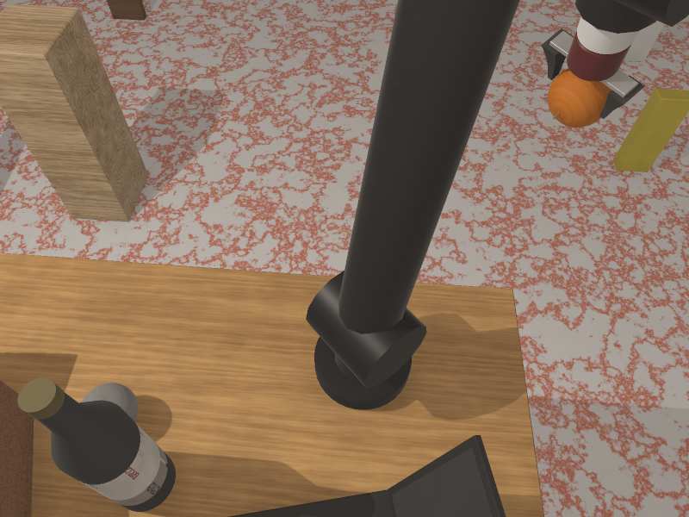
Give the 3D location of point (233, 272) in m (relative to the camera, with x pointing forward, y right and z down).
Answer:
(0.863, -0.187, 0.024)

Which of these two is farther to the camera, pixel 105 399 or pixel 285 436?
pixel 285 436

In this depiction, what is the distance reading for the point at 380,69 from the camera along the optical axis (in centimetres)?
271.7

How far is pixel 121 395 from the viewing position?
2.201 feet

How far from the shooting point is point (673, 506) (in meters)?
1.479

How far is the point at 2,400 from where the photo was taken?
2.115 ft

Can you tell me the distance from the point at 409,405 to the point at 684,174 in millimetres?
2182

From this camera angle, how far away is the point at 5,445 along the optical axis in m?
0.626

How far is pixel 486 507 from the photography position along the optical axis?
0.483 metres

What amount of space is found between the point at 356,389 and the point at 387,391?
43 millimetres

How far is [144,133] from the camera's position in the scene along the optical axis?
2.397 m

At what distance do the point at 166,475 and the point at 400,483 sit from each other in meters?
0.291

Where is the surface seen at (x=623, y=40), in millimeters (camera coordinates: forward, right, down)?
(514, 281, -220)

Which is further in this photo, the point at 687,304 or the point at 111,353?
the point at 687,304

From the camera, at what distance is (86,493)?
2.162ft

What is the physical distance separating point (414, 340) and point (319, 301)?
131 mm

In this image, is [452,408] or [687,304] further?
[687,304]

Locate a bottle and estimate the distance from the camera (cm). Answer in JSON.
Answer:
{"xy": [101, 446], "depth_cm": 49.1}
